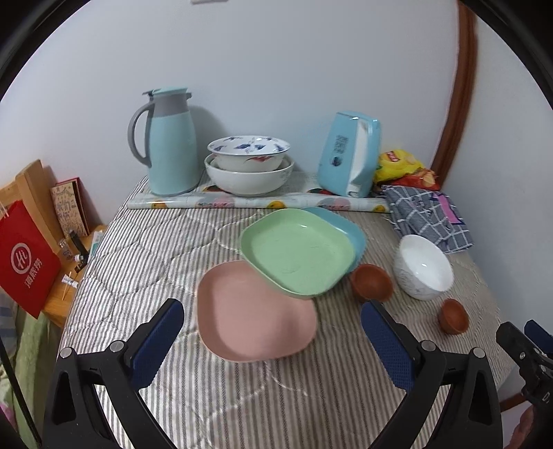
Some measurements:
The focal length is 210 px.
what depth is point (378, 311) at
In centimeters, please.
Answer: 9.1
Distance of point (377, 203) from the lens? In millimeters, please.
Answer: 449
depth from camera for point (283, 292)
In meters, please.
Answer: 0.240
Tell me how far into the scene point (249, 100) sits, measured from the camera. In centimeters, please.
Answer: 44.3
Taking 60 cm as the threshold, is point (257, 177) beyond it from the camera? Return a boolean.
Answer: False
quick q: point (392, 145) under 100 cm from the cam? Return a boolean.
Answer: True
